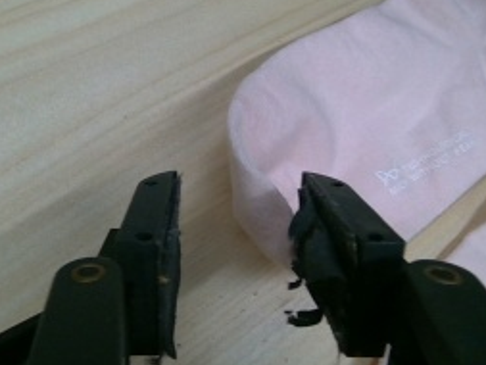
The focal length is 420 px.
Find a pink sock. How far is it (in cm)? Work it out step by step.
Pixel: (394, 104)
Opposite edges: (348, 18), (477, 178)
Size in the image = sqrt((477 - 348)**2 + (178 - 18)**2) = 206 px
Real size ~ 8.2 cm
Depth = focal length * real size / size in the image = 420 * 8.2 / 206 = 16.7 cm
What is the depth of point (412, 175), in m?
0.155
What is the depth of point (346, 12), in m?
0.169
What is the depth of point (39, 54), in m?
0.131
